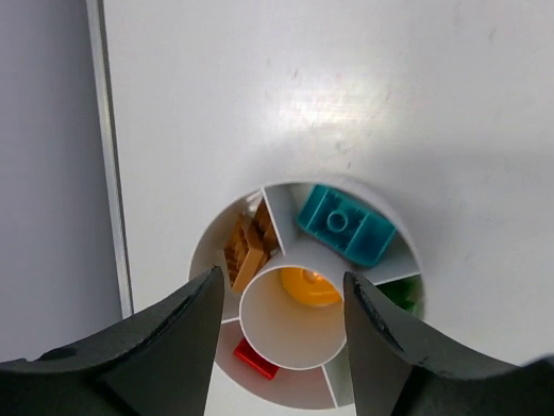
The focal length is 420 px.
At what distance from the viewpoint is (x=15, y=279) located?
323mm

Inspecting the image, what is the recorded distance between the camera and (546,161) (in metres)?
0.288

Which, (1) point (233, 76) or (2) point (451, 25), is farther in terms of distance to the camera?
(1) point (233, 76)

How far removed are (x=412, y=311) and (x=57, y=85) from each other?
0.333 meters

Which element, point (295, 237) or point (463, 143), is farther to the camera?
point (463, 143)

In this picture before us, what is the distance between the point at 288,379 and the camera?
0.279 metres

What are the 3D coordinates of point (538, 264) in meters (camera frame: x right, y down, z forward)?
(0.197, 0.042, 0.299)

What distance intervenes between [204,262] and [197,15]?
194mm

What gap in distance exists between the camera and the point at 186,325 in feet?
0.333

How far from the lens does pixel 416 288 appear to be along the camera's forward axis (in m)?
0.243

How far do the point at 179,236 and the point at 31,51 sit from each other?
185mm

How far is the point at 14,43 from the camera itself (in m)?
0.329

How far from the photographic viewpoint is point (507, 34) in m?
0.282

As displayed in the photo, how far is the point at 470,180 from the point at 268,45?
0.183m

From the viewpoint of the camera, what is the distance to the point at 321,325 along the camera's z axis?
272mm

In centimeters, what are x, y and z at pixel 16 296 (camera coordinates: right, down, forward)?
(-19.9, 6.8, 32.2)

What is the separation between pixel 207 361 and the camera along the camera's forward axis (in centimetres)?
12.3

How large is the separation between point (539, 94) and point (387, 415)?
0.954 ft

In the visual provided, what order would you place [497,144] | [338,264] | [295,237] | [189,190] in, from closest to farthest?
[338,264]
[295,237]
[497,144]
[189,190]

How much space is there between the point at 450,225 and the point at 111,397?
0.294 metres

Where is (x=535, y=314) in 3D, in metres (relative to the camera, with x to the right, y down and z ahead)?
(0.199, 0.082, 0.305)

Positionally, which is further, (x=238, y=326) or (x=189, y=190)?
(x=189, y=190)

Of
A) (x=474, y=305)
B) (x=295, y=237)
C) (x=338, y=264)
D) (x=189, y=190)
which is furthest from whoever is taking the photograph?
(x=189, y=190)
